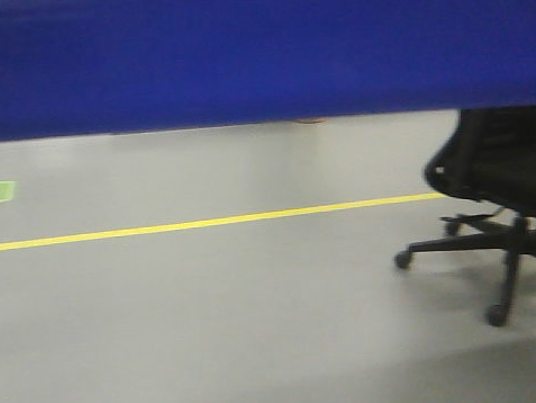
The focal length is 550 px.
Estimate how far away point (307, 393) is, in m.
1.38
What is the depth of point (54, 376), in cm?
144.4
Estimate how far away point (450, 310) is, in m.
1.65
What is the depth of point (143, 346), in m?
1.57
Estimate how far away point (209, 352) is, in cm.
153.7
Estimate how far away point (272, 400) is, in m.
1.38
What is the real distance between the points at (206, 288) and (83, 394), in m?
0.60
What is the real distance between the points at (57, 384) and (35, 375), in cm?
6.8
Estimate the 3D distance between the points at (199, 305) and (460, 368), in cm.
76.3
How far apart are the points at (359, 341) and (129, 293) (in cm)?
74.5
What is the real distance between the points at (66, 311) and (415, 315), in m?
1.07
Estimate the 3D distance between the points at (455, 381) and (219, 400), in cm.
60.0
